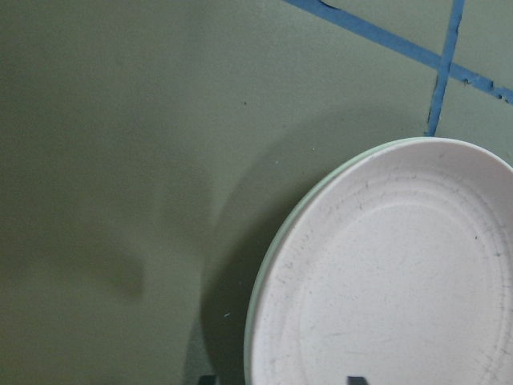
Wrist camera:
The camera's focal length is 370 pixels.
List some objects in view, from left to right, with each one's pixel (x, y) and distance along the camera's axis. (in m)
- blue tape: [346, 20], 0.233 m
- white plate: [396, 268], 0.243 m
- blue tape: [456, 14], 0.261 m
- blue tape: [458, 72], 0.264 m

